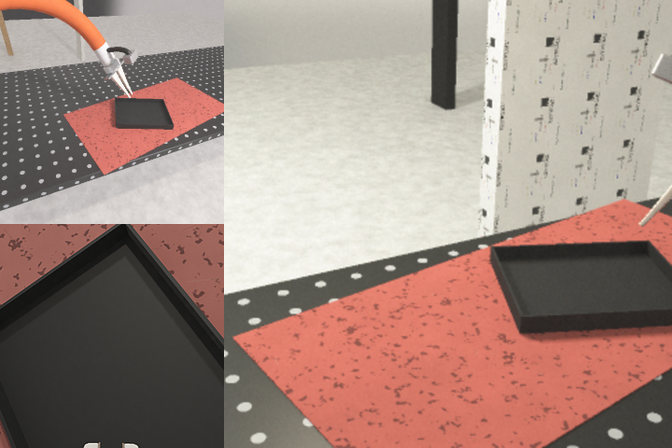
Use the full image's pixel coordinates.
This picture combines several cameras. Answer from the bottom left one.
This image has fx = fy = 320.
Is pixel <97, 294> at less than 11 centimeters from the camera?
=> no
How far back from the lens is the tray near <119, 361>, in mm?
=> Approximately 226 millimeters.
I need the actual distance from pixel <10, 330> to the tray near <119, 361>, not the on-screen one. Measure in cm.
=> ~9.7 centimeters
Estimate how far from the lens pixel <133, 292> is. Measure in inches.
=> 9.4 inches from the camera.
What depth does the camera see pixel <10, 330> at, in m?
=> Somewhere near 0.259 meters.
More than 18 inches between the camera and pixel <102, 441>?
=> no
